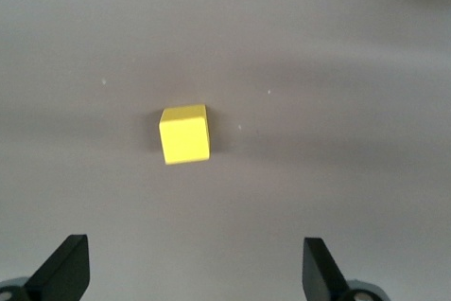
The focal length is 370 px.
sideways and vertical correction to aim the gripper at the block at (184, 134), in cm?

2.9 left and 0.9 up

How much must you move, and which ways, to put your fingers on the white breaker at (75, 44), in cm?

White breaker not visible

